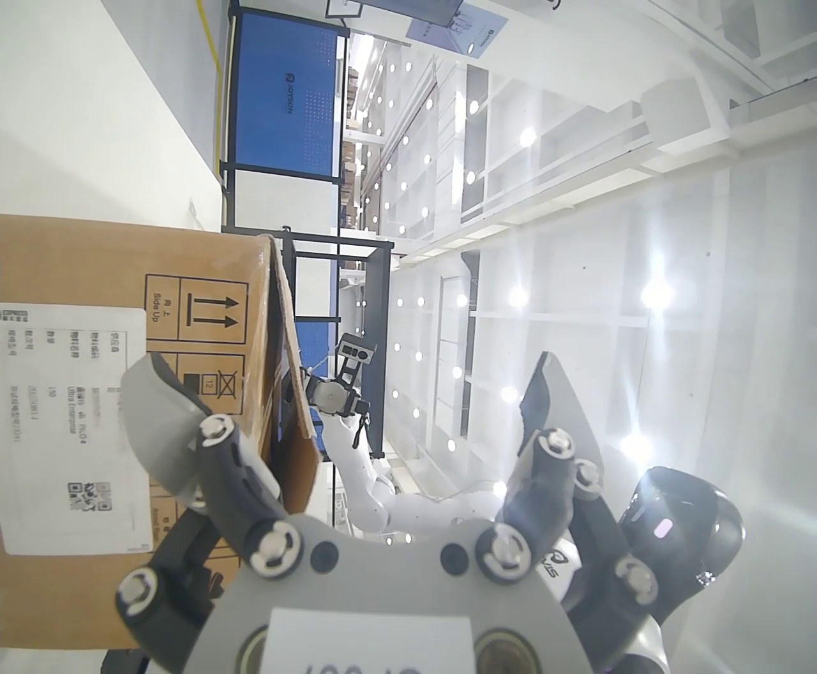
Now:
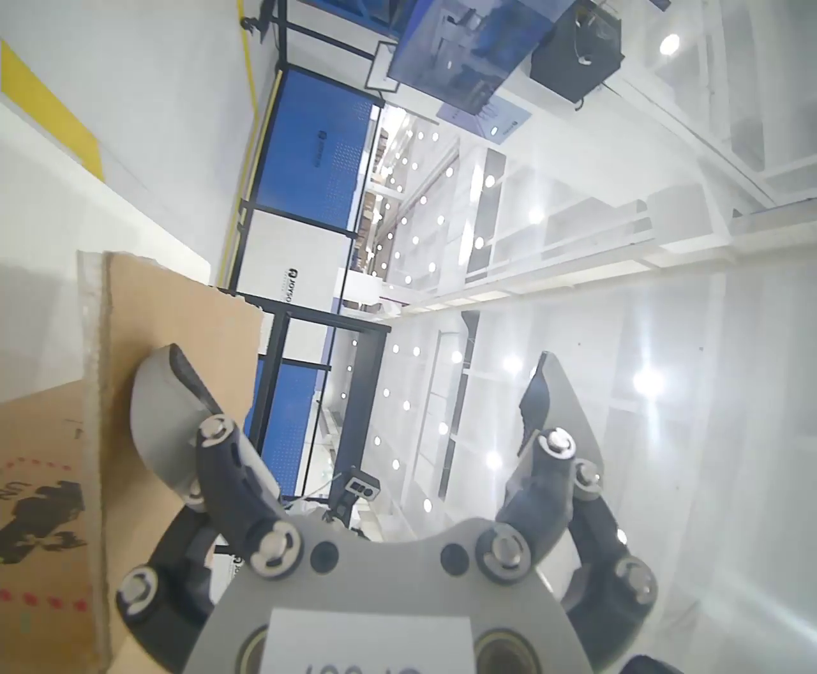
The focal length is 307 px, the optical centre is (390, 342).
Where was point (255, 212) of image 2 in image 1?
[236, 172]
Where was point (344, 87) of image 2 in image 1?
[303, 21]
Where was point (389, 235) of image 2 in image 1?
[375, 185]
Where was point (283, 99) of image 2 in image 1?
[244, 47]
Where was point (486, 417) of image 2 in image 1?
[497, 353]
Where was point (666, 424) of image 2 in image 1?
[676, 333]
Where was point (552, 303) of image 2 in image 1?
[552, 229]
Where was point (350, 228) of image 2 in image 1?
[335, 175]
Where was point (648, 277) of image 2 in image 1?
[649, 185]
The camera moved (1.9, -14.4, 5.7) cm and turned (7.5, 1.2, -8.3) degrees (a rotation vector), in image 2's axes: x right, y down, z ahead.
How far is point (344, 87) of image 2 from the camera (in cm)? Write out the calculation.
Same point in image 1: (303, 21)
Lens distortion: too large to triangulate
Depth ≈ 288.1 cm
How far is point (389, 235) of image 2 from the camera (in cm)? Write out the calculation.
Same point in image 1: (375, 185)
Lens distortion: small
With the camera's turn undone = (375, 185) rotated by (-7.5, -1.2, 8.3) degrees = (388, 232)
Shift in y = 232 − 235 = -3 px, too small to triangulate
Depth ≈ 787.2 cm
